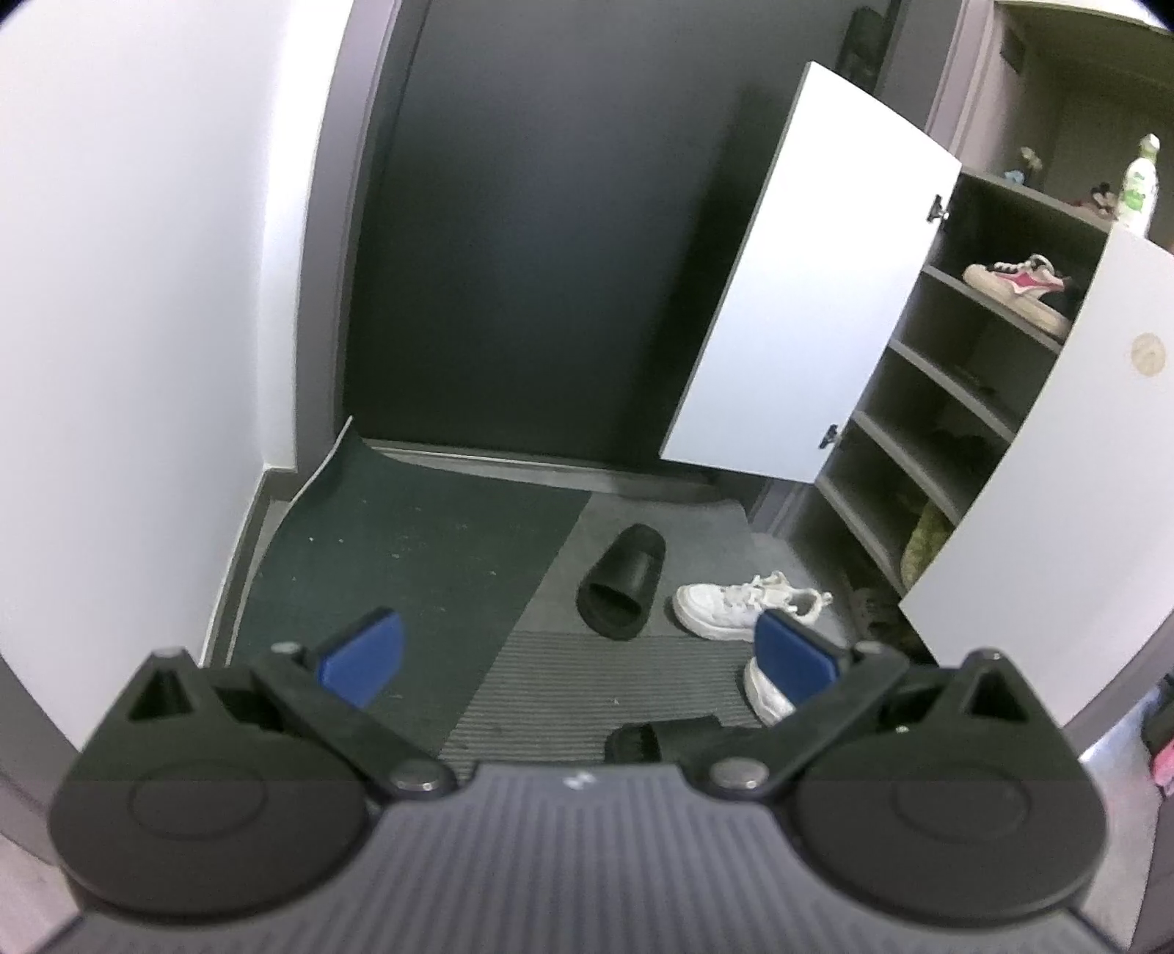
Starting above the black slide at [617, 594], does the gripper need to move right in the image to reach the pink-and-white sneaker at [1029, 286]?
yes
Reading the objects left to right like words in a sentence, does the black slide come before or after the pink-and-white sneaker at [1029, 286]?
before
